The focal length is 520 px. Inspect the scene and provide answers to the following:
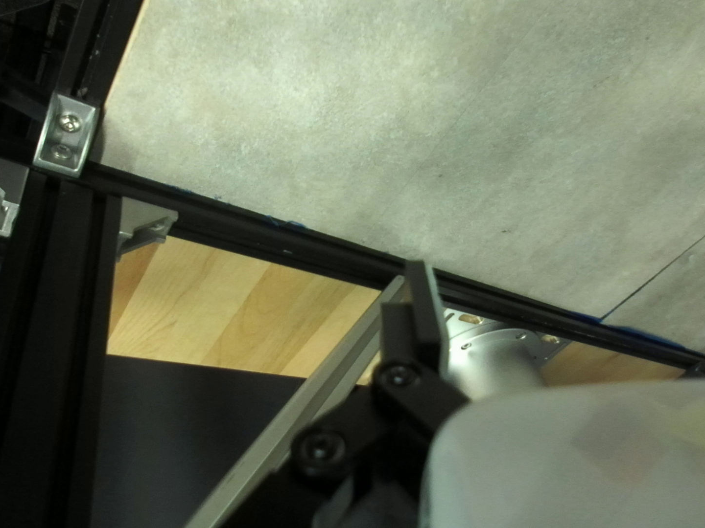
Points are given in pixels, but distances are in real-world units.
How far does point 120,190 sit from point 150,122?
36 mm

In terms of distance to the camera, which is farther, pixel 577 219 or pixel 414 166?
pixel 577 219

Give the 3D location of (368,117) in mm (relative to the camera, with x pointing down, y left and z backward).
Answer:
(-80, -9, -283)

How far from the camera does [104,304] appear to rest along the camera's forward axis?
0.210 metres

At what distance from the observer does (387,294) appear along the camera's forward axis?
0.348m

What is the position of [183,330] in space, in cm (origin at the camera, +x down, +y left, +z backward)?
(4.8, 12.1, -37.5)

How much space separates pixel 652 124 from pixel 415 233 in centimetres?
17.2

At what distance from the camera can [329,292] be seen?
0.389 m

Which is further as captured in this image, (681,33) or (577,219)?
(577,219)

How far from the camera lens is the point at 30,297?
19.4cm

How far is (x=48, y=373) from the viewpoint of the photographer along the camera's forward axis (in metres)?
0.173

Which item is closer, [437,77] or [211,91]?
[211,91]

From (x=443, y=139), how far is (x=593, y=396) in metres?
0.248

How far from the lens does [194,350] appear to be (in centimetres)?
39.3

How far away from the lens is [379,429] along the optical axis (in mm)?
100

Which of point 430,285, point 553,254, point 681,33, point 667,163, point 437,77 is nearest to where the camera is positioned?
point 430,285

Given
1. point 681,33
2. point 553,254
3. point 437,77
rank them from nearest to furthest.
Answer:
1. point 437,77
2. point 681,33
3. point 553,254

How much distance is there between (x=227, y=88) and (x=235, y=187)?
0.059 metres

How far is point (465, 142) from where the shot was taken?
0.314 m

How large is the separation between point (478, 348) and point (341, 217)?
21.8cm

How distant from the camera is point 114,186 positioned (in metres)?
0.254

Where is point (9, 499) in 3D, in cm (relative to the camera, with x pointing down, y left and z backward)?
(6.4, 9.3, -14.3)

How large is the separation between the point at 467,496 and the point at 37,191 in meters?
0.225
